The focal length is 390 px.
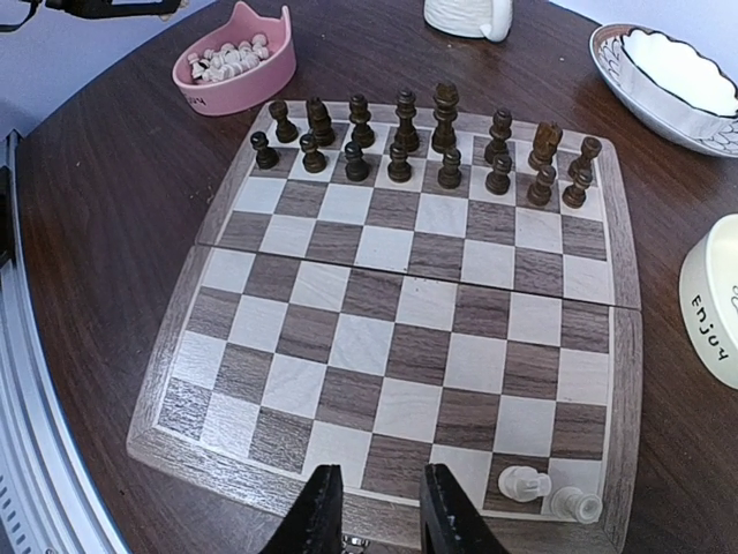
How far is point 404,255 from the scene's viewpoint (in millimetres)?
226

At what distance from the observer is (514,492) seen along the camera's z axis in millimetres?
145

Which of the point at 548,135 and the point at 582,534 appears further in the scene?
the point at 548,135

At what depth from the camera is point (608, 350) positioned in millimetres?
189

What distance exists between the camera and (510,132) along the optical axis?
0.230m

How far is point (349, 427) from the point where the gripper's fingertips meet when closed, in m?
0.098

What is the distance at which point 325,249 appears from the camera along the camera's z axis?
23.2 cm

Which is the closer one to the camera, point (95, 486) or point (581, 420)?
point (581, 420)

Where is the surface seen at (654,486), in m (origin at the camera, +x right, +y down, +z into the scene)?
(0.170, 0.129, 0.171)

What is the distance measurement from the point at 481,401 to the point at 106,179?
38.5cm

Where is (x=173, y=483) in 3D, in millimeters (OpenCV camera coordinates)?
(-126, 131, 198)

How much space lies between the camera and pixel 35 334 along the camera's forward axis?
0.254 m

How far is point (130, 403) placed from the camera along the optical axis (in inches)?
8.80

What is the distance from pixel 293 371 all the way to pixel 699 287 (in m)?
0.261

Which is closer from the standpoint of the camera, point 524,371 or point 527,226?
point 524,371

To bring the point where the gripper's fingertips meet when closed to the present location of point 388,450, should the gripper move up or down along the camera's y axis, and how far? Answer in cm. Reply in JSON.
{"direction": "down", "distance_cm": 3.3}

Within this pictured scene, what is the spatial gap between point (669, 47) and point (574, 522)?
1.461ft

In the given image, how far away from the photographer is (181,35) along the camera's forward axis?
0.446 m

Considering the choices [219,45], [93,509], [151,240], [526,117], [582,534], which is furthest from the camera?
[219,45]

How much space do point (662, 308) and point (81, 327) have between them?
437mm

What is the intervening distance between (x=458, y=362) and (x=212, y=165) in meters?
0.256

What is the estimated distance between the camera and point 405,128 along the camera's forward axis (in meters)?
0.248

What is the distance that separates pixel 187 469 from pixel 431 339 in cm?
15.4

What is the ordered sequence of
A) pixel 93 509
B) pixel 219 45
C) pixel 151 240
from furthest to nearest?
1. pixel 219 45
2. pixel 151 240
3. pixel 93 509

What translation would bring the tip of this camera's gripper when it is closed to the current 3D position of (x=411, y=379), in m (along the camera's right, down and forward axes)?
(0.017, -0.001, 0.103)

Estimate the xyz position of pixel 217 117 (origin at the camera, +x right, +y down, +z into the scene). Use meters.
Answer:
(-0.153, -0.152, 0.340)

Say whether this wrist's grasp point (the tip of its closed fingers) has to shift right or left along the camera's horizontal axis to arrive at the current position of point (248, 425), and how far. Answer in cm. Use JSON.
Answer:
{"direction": "left", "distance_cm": 6.9}
